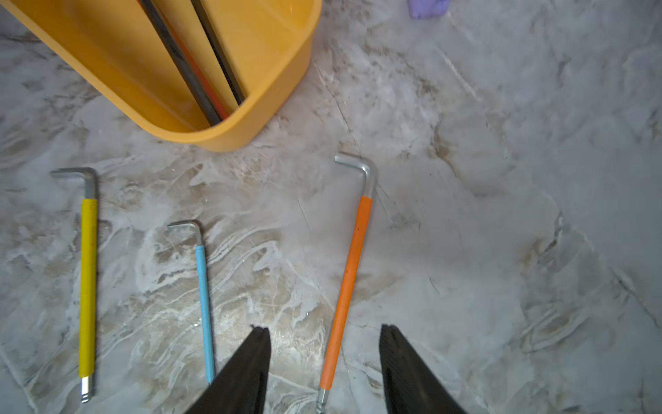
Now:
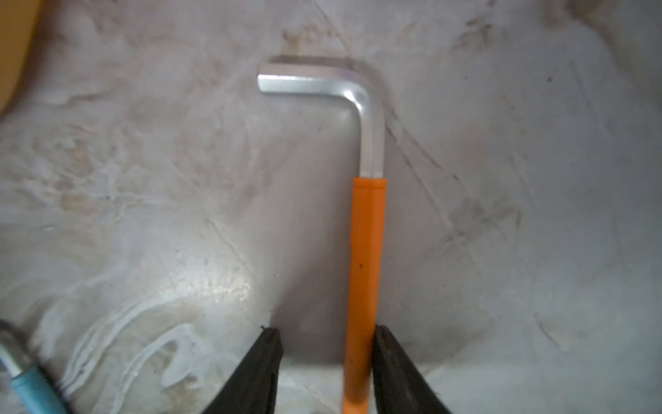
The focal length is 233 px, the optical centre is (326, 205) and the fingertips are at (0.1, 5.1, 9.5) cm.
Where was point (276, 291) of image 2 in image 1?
[315, 235]
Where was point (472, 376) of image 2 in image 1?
[398, 301]
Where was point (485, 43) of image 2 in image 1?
[407, 158]
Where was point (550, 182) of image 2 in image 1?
[432, 213]
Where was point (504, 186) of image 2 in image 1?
[413, 210]
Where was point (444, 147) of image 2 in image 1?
[391, 191]
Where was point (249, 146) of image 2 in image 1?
[319, 174]
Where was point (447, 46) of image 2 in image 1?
[394, 156]
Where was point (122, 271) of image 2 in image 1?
[256, 211]
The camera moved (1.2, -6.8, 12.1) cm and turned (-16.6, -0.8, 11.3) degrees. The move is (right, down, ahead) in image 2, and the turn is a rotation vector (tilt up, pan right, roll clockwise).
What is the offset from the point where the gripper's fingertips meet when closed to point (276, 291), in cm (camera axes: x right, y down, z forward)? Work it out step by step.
In image 1: (315, 235)
Lens distortion: small
Without the rotation = (315, 235) rotated by (16.6, 0.8, -11.3) degrees = (318, 169)
Disparity in y = 169 - 291 = -122 px
Pixels from centre = 169 - 205 = -36 px
Depth = (focal length * move down - pixels from centre * move ahead) / disparity = (233 * (-6.8) - (-36) * 12.1) / (-122) = (-1584.4 - (-435.6)) / (-122) = -1148.8 / (-122) = 9.4 cm
Right of the camera ~ -2.0 cm
Down from the camera ~ 3.2 cm
Offset = (right, down, depth) - fingertips = (-2.0, 3.2, 9.4) - (0.1, 5.1, 9.5) = (-2.1, -1.9, -0.1) cm
Between the fingers? maybe
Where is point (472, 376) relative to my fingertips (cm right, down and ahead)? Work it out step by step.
In image 1: (398, 301)
Lens distortion: small
Without the rotation = (398, 301) rotated by (16.6, 0.8, -11.3) degrees = (407, 214)
Disparity in y = 214 - 376 = -162 px
Pixels from centre = 214 - 205 = 9 px
Depth = (focal length * move down - pixels from centre * move ahead) / disparity = (233 * (-6.8) - 9 * 12.1) / (-162) = (-1584.4 - 108.9) / (-162) = -1693.3 / (-162) = 10.5 cm
Right of the camera ~ 6.7 cm
Down from the camera ~ 7.2 cm
Offset = (right, down, depth) - fingertips = (6.7, 7.2, 10.5) - (0.1, 5.1, 9.5) = (6.6, 2.1, 1.0) cm
Between the fingers? no
